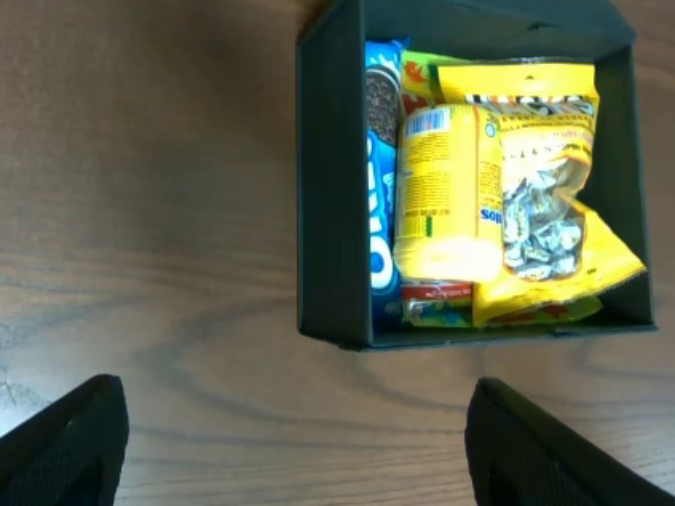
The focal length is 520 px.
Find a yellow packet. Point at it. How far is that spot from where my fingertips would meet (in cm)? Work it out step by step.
Where the fingertips would meet: at (288, 403), depth ≈ 9.5 cm
Yellow packet: at (570, 259), depth ≈ 31.0 cm
Ahead = object depth - fingertip depth = 31.0 - 9.5 = 21.5 cm
Right of the fingertips ≈ 16.7 cm
Down from the fingertips ≈ -1.0 cm
Distance = sqrt(ahead^2 + right^2 + down^2) = sqrt(21.5^2 + 16.7^2 + (-1.0)^2) = 27.2 cm
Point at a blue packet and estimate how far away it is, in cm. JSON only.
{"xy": [382, 88], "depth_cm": 29.5}
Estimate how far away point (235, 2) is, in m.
0.319
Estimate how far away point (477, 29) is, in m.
0.304
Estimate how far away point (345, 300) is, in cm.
26.0
